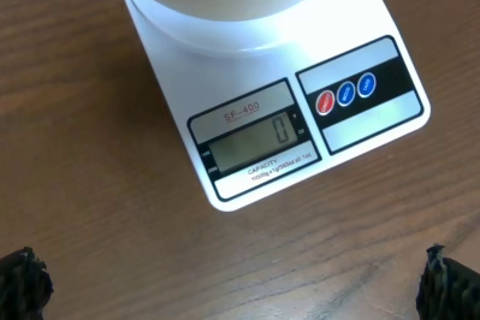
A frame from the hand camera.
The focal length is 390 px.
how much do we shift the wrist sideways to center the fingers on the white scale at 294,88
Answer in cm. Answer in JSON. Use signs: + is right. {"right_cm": 3.6}
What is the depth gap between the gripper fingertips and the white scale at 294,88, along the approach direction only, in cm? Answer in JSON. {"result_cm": 16.0}
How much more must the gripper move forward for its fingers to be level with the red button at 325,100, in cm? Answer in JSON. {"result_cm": 15.7}
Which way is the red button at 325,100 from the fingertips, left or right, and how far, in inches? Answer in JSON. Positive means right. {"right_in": 2.2}
